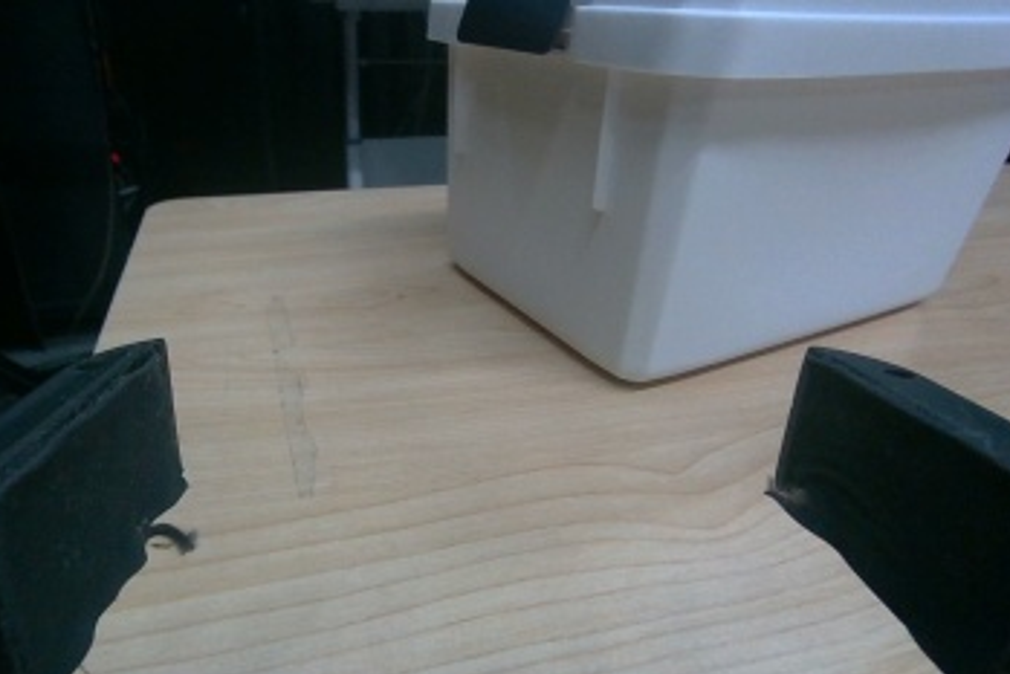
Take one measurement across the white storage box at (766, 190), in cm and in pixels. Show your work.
Real size ~ 25.2 cm
Endpoints: (450, 190), (985, 190)
Apparent size = 985 - 450 = 535 px
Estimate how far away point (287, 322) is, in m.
0.297
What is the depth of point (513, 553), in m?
0.179
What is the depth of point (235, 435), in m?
0.223
